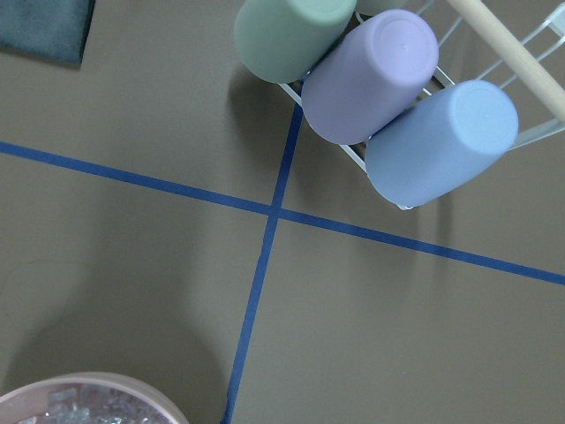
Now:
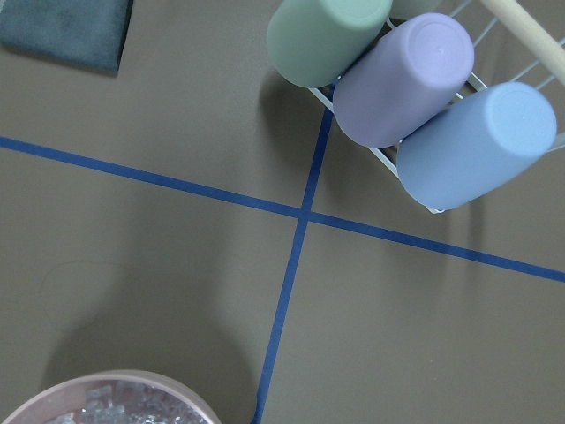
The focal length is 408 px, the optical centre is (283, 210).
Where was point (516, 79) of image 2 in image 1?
[481, 78]
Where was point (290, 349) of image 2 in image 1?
[261, 347]
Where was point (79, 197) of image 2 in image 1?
[41, 194]
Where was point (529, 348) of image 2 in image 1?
[495, 341]
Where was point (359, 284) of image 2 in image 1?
[330, 281]
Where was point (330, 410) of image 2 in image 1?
[301, 407]
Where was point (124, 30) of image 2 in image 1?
[88, 21]
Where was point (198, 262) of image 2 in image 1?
[166, 261]
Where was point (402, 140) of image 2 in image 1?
[371, 136]
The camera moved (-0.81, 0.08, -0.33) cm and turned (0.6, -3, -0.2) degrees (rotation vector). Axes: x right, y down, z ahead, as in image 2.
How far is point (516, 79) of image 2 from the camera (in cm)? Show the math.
Match in image 1: (481, 78)
Lens distortion: small
Without the rotation = (481, 78) rotated by (-0.6, 3, 0.2) degrees = (508, 80)
Shift in x = 508 − 516 = -8 px, too small to triangulate
Estimated depth ≈ 42.7 cm
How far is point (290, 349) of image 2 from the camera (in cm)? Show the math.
Match in image 1: (261, 347)
Lens distortion: small
Without the rotation = (261, 347) rotated by (-0.6, 3, 0.2) degrees = (282, 352)
Shift in x = 282 − 290 = -8 px, too small to triangulate
Estimated depth ≈ 39.8 cm
